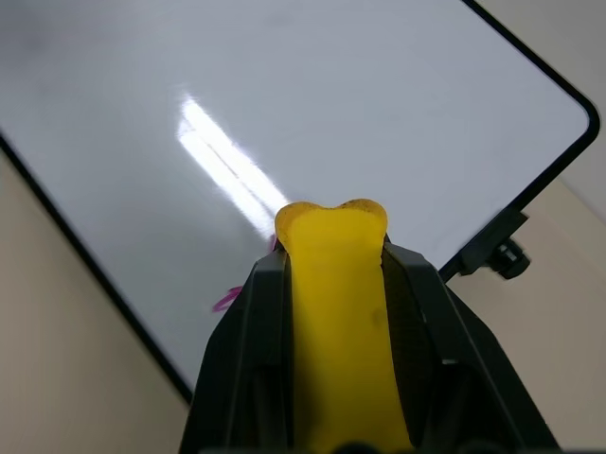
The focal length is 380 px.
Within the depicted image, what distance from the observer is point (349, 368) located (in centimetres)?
8.1

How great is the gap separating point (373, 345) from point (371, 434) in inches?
0.70

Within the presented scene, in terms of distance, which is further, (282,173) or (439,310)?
(282,173)

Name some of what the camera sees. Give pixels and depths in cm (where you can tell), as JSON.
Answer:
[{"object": "scribble", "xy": [227, 298]}, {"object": "eraser", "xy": [336, 283], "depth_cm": 9.0}]

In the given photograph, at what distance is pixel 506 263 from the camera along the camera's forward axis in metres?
0.143

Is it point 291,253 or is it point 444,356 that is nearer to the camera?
point 444,356

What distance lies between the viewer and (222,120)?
0.480 ft

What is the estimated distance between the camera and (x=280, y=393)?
63mm

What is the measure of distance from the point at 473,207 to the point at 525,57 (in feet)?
0.254

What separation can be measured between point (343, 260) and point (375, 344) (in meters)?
0.021

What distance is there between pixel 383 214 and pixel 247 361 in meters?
0.059

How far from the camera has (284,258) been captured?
0.306ft

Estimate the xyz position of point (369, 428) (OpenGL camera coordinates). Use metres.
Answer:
(0.015, -0.042, -0.077)

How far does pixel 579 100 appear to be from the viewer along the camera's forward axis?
159 mm

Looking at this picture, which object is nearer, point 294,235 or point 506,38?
point 294,235

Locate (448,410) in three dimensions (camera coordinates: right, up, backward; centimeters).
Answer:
(2.6, -3.2, -6.4)

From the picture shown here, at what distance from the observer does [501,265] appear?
144 mm

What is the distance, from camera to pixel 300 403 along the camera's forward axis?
0.078 m
